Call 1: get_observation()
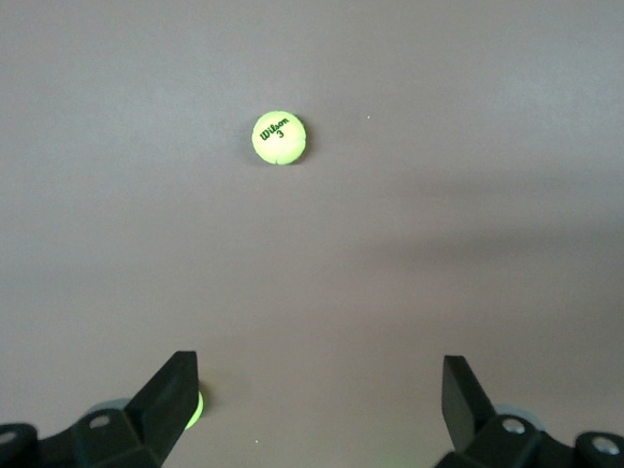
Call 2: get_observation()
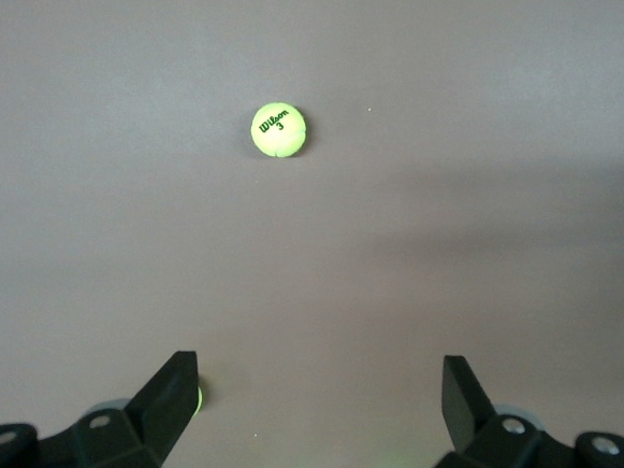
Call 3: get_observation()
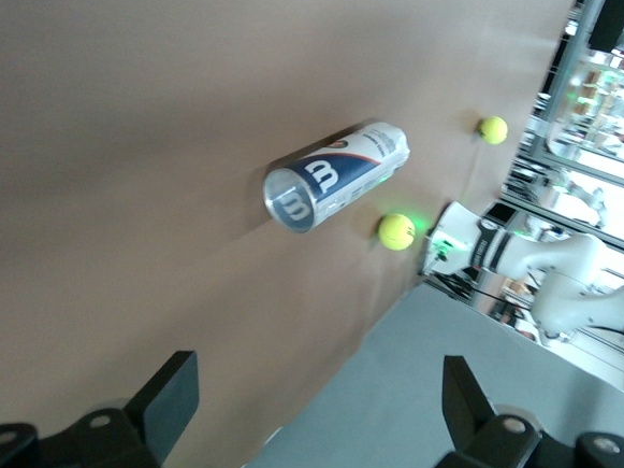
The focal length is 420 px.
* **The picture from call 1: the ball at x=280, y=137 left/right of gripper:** left
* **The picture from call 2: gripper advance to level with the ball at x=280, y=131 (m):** 0.355
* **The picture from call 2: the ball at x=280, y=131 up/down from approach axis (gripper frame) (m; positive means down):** -0.140
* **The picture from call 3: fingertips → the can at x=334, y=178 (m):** 0.310
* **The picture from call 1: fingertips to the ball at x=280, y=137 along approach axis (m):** 0.363
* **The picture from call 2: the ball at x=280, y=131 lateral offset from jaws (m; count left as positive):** 0.071
